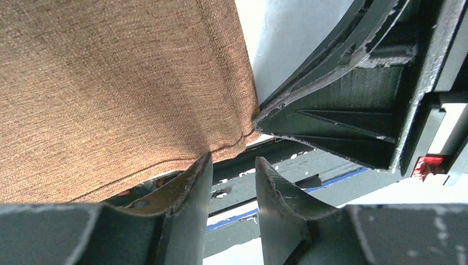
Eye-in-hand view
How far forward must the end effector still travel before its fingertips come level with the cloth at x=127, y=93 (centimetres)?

1.6

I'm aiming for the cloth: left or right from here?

left

